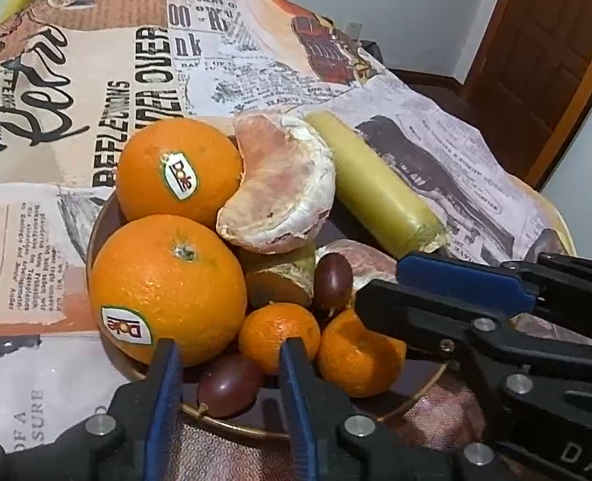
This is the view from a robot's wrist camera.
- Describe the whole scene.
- A dark round plate of fruit sits on a surface covered with a newspaper-print cloth, holding oranges, peeled citrus, dark grape-like fruits and pale yellow stick-like pieces. Black gripper parts reach in from the bottom and right. A brown wooden door and a pale wall are visible in the background.
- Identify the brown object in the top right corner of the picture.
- It is a brown wooden door.
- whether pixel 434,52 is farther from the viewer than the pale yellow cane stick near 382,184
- Yes
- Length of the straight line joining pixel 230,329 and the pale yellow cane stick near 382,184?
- 12.3 centimetres
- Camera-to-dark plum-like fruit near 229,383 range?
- 13.8 centimetres
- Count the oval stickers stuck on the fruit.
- Two stickers.
